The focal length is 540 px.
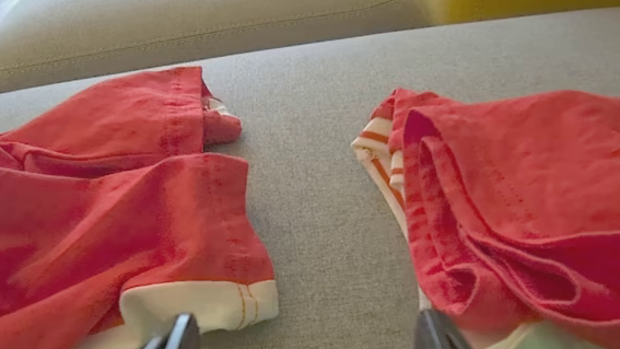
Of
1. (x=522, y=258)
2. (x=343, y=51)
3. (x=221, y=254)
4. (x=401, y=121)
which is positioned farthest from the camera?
(x=343, y=51)

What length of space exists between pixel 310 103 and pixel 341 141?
53mm

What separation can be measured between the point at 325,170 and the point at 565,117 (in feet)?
0.35

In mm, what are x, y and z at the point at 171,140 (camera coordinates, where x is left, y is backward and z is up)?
(67, -268, 16)

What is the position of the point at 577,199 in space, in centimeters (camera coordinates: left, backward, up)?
(-9.1, -18.7, -0.9)

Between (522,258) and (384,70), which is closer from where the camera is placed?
(522,258)

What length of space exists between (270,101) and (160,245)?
0.526 ft

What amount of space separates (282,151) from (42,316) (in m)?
0.15

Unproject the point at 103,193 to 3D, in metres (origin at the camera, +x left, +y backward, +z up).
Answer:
(0.089, -0.234, -0.008)

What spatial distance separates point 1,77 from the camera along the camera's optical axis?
0.64 meters

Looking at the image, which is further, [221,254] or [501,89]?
[501,89]

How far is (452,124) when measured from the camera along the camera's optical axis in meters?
0.22

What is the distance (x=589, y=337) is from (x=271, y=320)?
0.11 meters

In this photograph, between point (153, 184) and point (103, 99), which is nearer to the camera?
point (153, 184)

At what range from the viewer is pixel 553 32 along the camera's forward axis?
1.365ft

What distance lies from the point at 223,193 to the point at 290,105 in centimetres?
12.9

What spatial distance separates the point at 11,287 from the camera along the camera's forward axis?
198 mm

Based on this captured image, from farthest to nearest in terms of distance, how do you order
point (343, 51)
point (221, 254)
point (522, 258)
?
1. point (343, 51)
2. point (221, 254)
3. point (522, 258)

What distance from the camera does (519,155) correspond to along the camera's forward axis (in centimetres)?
20.9

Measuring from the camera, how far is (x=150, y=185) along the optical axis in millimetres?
216

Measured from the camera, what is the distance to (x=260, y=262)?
20.2 centimetres

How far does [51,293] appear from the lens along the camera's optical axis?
0.653ft

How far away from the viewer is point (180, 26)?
0.66 meters
